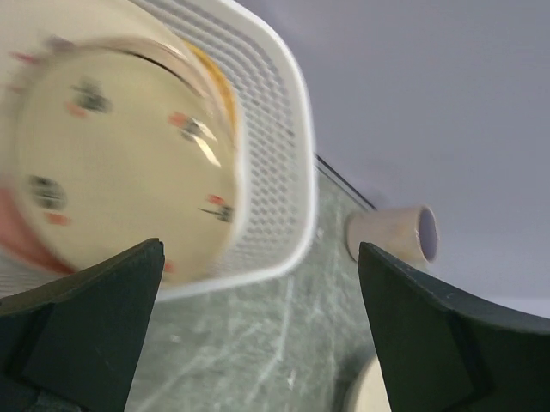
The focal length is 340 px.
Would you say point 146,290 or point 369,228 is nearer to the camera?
point 146,290

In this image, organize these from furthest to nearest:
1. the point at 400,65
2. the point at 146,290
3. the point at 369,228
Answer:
the point at 369,228
the point at 400,65
the point at 146,290

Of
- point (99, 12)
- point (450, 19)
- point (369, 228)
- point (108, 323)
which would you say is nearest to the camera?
point (108, 323)

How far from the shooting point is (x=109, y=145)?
0.700ft

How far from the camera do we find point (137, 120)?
230 mm

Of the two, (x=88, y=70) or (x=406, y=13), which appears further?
(x=406, y=13)

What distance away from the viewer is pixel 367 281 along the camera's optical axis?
13.5 centimetres

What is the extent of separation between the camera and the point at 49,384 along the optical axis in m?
0.074

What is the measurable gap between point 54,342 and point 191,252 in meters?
0.164

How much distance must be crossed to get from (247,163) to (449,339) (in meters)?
0.324

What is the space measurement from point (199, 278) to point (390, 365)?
15.8cm

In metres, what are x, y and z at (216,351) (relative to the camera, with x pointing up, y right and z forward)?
(-0.145, -0.057, 0.339)

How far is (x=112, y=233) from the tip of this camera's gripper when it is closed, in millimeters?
112

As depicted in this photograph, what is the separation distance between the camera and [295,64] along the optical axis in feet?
1.122

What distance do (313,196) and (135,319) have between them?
245 millimetres

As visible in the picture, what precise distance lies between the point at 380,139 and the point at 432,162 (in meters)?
0.083

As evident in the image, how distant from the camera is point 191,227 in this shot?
247 millimetres

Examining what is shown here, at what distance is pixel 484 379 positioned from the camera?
0.061 meters

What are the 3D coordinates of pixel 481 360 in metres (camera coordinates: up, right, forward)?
(-0.028, 0.038, 0.061)

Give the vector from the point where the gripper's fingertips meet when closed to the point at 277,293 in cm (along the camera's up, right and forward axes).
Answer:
(-8.6, 1.0, 26.2)

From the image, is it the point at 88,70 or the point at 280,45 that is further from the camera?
the point at 280,45

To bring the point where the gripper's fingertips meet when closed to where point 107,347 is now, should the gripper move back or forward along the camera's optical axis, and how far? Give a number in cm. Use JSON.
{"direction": "back", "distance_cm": 5.0}

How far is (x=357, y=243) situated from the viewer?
519 millimetres

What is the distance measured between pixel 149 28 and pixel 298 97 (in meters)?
0.151

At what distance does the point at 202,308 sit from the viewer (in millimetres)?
333

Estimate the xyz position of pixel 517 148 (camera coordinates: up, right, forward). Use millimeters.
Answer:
(69, 281, 383)

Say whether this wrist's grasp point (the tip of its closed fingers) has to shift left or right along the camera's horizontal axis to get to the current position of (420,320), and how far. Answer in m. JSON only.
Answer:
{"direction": "right", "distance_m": 0.044}
